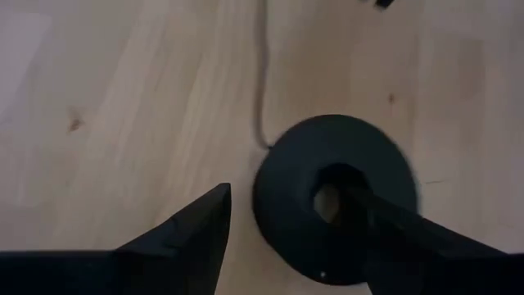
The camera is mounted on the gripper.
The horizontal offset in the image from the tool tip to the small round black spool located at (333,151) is 1.8 cm right.
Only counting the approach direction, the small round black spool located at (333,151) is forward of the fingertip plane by 0.6 cm.
